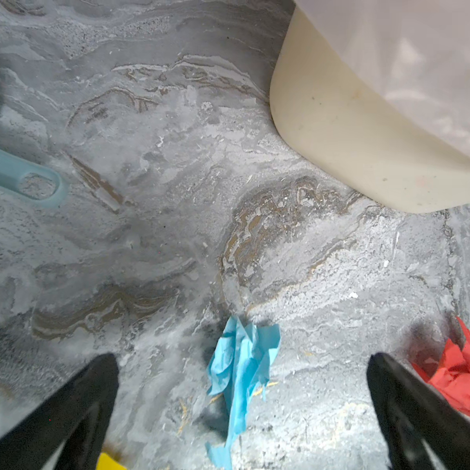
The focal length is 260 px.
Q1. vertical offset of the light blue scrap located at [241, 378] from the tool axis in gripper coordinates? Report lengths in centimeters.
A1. Down: 6 cm

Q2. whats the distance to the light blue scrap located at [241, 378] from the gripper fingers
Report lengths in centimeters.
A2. Approximately 8 cm

